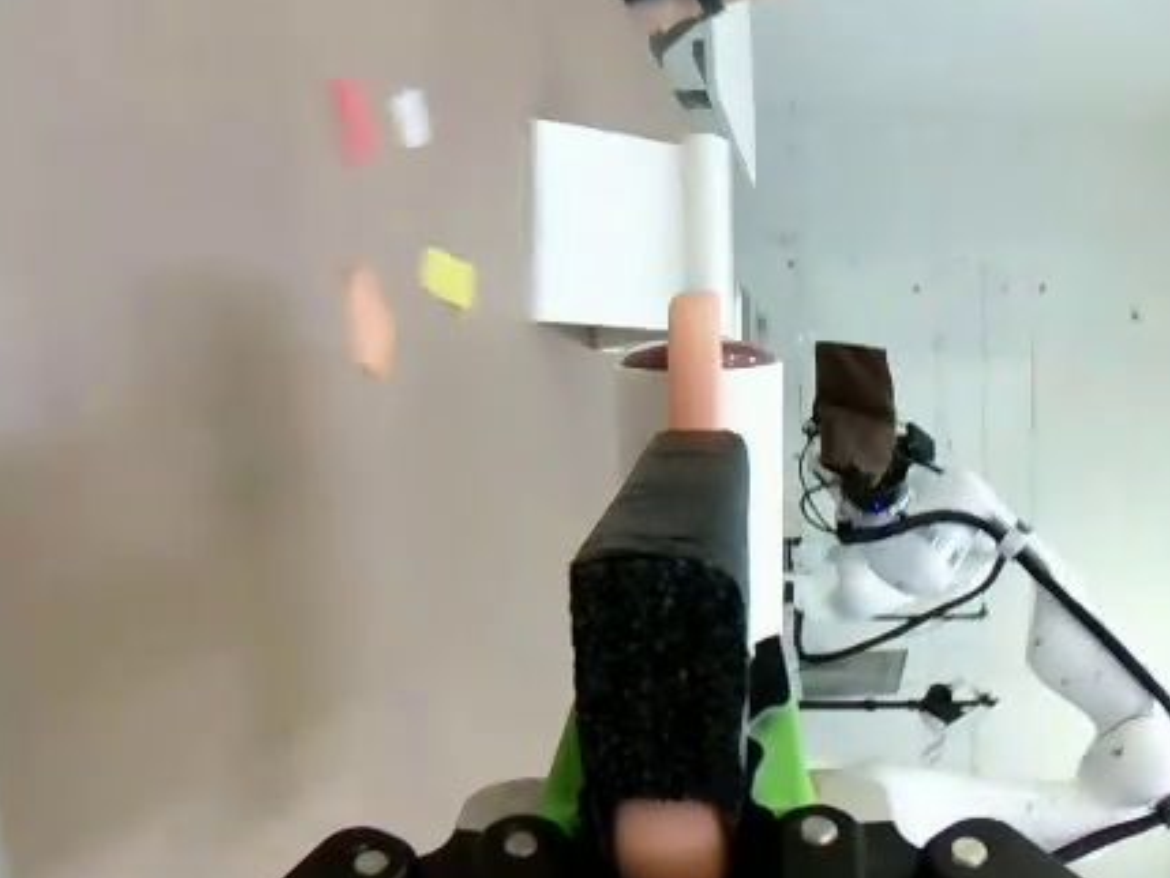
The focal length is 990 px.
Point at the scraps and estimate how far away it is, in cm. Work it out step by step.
Pixel: (372, 317)
Edge pixels: (369, 268), (369, 374)
Size in the image = 374 − 268 = 106 px
True size ≈ 3.5 cm
Distance from the camera = focal length × true size / size in the image = 990 × 3.5 / 106 = 32.7 cm
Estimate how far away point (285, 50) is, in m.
0.26
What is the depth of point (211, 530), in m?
0.23
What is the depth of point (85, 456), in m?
0.18
